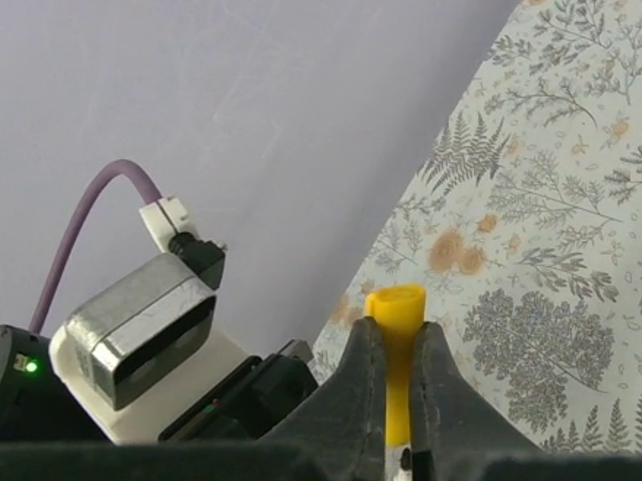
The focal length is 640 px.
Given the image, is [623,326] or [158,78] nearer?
[623,326]

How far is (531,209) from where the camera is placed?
0.55 m

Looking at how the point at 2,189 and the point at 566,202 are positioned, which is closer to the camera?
the point at 566,202

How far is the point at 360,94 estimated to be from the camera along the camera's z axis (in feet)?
2.34

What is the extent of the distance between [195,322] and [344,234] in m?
0.55

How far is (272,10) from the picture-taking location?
0.65 m

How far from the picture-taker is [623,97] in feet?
1.68

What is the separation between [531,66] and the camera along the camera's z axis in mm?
627

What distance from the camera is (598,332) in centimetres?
44.5

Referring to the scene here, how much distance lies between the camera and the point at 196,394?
0.24 metres

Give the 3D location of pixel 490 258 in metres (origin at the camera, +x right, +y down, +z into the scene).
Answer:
(0.156, 0.016, 0.568)

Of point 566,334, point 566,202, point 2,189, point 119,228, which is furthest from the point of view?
point 119,228

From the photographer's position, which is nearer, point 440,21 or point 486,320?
point 486,320

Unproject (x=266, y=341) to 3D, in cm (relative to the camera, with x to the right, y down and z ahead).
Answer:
(-6.3, 12.4, 78.9)

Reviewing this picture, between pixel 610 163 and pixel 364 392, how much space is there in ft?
1.54

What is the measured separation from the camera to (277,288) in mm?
766

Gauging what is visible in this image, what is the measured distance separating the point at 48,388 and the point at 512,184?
44.1cm

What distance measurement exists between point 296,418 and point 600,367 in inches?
15.94

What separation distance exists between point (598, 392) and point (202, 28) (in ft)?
1.60

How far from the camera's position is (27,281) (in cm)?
66.4

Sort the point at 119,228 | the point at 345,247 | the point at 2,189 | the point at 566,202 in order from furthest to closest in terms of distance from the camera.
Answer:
the point at 345,247 → the point at 119,228 → the point at 2,189 → the point at 566,202

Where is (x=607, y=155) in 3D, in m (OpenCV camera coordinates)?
(0.238, -0.071, 0.502)

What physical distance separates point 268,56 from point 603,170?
0.35 m
